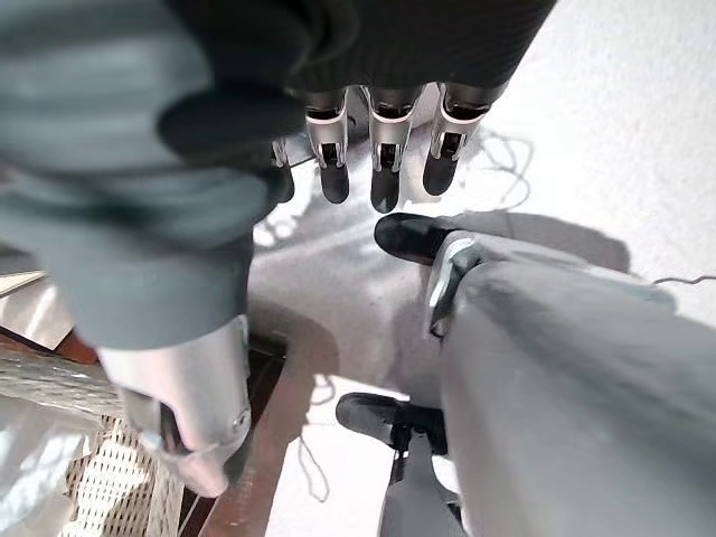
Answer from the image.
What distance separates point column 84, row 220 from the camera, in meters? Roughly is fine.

0.05

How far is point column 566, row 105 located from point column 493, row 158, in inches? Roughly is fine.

5

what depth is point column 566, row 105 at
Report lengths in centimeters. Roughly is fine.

53

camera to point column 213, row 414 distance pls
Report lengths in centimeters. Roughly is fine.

7

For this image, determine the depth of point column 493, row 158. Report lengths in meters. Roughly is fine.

0.55

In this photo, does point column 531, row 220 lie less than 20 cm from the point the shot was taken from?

nope

